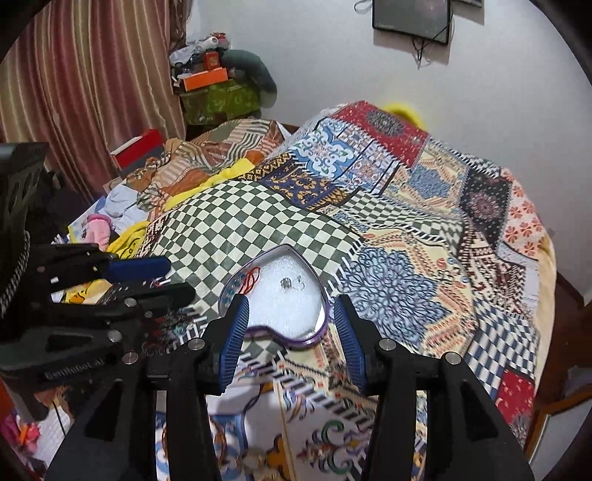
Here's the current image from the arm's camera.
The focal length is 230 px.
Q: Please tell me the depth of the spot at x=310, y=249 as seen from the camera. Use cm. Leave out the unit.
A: 25.8
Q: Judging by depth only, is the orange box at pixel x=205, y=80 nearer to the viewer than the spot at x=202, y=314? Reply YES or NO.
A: NO.
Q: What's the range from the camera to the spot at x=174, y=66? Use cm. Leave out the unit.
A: 111.2
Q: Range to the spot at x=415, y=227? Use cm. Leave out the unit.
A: 28.8
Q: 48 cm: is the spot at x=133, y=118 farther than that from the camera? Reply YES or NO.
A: YES.
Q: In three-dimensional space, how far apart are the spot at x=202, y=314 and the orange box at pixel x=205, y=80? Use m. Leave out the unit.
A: 1.430
